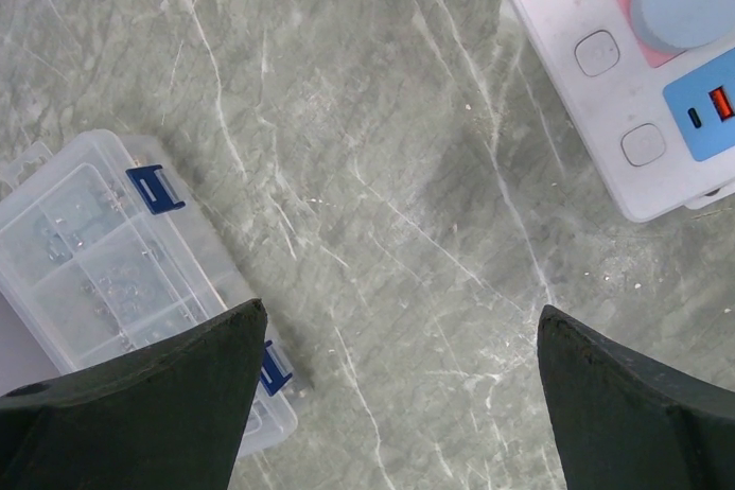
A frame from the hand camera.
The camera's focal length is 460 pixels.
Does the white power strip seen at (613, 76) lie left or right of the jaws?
right
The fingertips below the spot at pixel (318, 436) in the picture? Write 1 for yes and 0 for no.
0
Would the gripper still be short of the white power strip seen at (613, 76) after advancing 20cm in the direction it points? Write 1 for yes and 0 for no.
0
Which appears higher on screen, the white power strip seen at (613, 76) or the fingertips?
the white power strip seen at (613, 76)
